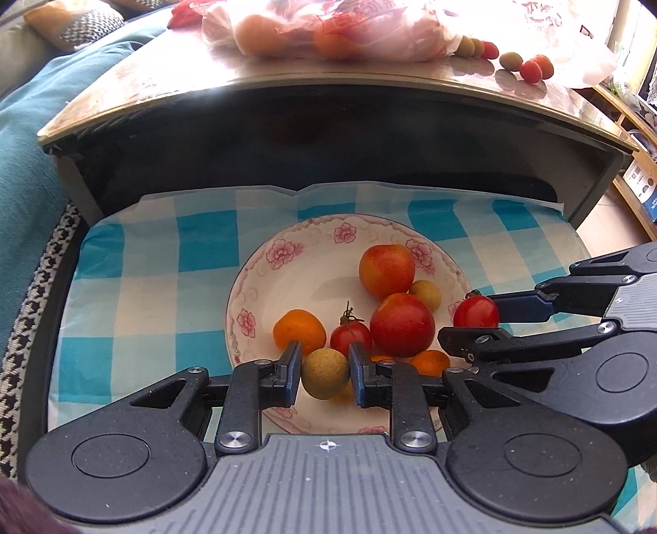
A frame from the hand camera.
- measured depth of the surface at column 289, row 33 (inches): 5.9
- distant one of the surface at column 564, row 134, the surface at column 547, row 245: surface at column 547, row 245
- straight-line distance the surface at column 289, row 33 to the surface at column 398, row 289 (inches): 7.7
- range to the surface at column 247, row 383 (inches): 3.5
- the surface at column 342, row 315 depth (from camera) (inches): 9.2
